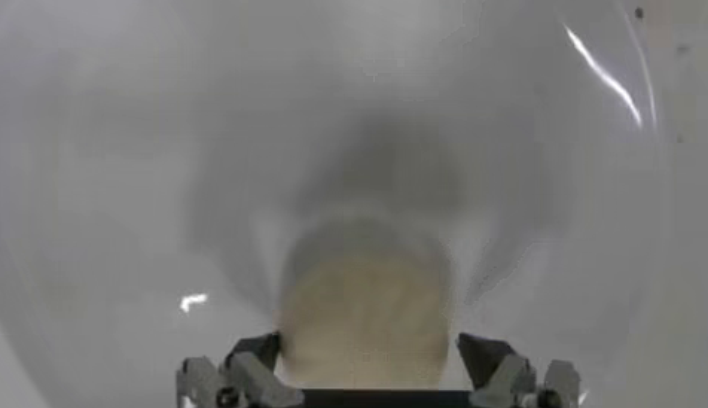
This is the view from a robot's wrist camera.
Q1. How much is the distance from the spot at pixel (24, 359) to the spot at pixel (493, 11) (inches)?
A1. 11in

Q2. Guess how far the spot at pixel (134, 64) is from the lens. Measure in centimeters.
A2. 22cm

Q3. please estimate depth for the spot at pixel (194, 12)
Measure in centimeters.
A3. 23cm

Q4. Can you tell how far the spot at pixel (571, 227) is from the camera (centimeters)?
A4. 26cm

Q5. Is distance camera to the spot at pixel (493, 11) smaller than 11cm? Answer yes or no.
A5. no

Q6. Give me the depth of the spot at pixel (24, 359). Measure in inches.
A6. 9in

